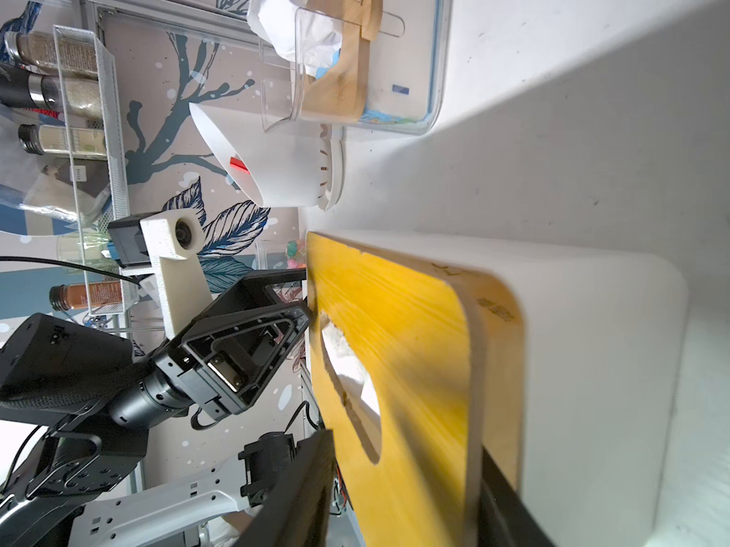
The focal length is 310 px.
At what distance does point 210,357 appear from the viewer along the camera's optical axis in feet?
0.71

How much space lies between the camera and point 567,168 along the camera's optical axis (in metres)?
0.14

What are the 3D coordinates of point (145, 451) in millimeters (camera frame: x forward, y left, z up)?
(297, 196, -150)

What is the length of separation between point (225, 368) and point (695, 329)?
251mm

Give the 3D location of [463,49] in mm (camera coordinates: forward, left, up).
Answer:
(201, -68, 142)

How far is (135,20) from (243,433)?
0.88 meters

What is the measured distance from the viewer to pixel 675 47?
102mm

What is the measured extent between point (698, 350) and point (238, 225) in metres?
0.80

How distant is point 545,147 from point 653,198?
0.06 meters

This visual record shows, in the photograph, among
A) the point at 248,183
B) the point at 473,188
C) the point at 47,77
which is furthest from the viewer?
the point at 47,77

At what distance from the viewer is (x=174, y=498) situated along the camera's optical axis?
450mm

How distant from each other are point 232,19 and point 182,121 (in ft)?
0.75

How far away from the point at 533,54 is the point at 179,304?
0.916 feet

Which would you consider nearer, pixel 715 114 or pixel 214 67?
pixel 715 114

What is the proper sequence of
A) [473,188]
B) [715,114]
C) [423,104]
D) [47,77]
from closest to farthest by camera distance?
[715,114]
[473,188]
[423,104]
[47,77]

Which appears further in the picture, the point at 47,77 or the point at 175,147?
the point at 175,147

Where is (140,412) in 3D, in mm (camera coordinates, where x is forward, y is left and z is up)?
(278, 187, -109)

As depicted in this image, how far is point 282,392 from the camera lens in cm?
84.4

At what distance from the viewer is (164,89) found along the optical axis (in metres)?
0.68

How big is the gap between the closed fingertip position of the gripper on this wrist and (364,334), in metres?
0.04

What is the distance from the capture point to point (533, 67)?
0.15 m

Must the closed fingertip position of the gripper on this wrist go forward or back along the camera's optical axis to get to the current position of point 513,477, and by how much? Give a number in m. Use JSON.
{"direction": "back", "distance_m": 0.022}

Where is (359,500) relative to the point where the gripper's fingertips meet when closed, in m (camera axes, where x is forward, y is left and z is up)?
(0.051, 0.011, -0.050)

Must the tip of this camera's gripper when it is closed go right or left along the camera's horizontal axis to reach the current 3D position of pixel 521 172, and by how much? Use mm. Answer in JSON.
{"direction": "right", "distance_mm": 81}

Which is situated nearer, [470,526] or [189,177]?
[470,526]

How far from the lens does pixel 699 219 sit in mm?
100

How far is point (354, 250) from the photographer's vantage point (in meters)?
0.13
